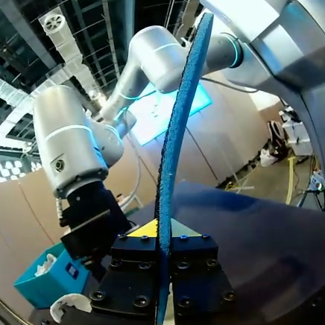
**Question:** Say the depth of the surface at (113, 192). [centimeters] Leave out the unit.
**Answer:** 231.7

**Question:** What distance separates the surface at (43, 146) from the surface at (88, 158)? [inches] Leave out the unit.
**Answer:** 3.0

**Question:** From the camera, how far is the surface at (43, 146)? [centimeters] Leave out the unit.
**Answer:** 18.0

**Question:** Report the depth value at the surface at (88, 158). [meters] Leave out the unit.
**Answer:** 0.194

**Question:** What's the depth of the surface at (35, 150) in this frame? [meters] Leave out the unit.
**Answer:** 5.346

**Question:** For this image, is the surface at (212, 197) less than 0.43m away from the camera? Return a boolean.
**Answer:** False

